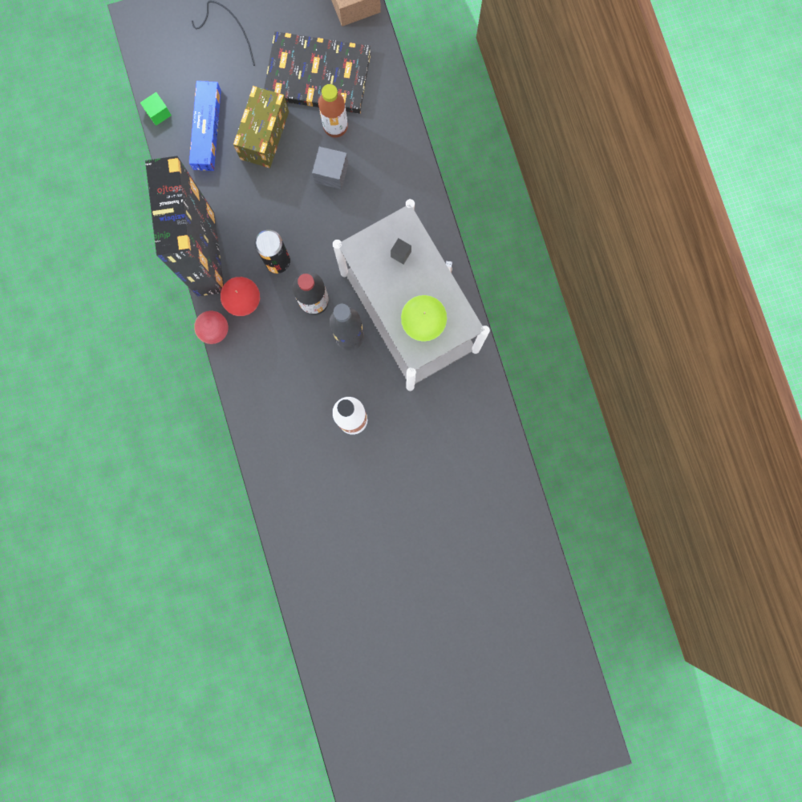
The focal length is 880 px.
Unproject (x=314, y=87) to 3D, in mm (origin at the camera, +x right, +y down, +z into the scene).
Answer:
(-180, -655, 1831)

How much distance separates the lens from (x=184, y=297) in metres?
2.44

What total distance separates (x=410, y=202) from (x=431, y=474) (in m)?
0.54

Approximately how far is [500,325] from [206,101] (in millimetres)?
1006

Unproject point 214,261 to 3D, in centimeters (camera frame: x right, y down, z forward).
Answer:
(-37.0, -27.6, 173.7)

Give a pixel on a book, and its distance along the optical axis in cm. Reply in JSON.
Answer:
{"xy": [317, 68], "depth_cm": 183.6}

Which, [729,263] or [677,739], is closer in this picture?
[729,263]

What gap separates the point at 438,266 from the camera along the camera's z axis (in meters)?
1.60

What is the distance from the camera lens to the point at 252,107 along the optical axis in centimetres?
176.8

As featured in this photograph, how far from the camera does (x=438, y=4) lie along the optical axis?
8.328ft

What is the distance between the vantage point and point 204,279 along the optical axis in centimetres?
168.8

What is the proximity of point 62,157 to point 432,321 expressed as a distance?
4.963 ft

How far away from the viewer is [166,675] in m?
2.33

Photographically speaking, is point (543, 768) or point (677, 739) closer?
point (543, 768)

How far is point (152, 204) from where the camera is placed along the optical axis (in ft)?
4.96

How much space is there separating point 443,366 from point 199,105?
29.19 inches

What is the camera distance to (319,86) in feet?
6.01

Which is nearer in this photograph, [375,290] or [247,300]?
[375,290]

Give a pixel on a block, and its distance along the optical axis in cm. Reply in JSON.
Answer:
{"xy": [155, 108], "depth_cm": 180.8}
